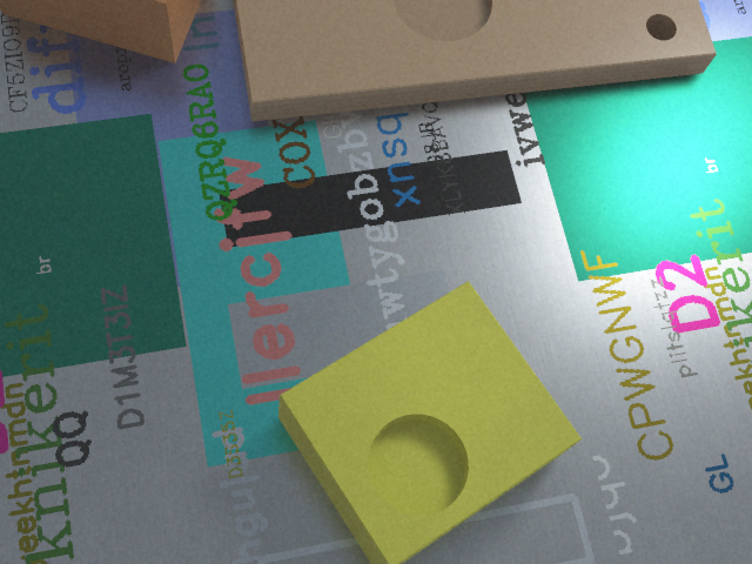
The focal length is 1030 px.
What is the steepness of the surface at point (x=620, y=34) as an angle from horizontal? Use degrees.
0 deg.

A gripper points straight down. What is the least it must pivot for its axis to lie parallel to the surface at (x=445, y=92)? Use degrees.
0 deg.

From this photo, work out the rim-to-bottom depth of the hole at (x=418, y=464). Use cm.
0.8 cm.

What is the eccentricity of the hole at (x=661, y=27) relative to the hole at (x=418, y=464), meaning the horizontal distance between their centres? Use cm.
21.6 cm.

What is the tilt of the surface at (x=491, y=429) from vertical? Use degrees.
90 deg.

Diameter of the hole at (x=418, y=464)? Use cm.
3.3 cm.

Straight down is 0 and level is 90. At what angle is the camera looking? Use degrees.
22 deg.

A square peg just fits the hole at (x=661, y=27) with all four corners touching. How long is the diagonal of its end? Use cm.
1.3 cm.

